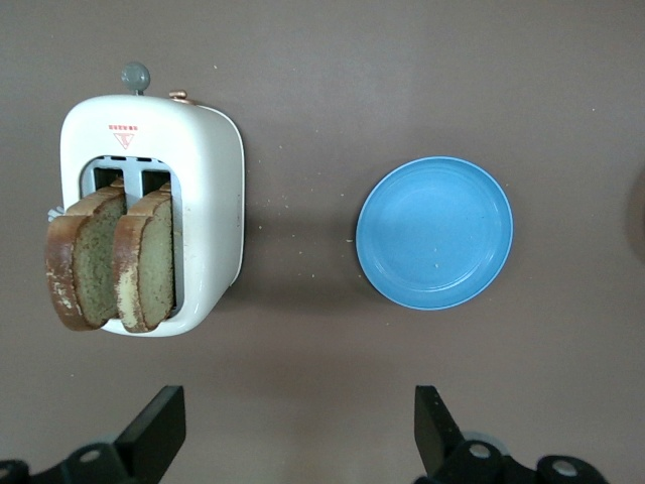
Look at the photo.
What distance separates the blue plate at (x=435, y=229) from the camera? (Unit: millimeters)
around 509 millimeters
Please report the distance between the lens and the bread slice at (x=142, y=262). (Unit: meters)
around 0.293 meters
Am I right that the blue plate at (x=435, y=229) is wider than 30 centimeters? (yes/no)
no
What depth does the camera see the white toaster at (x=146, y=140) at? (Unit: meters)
around 0.326 meters
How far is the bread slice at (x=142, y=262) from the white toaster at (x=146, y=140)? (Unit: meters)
around 0.107 meters
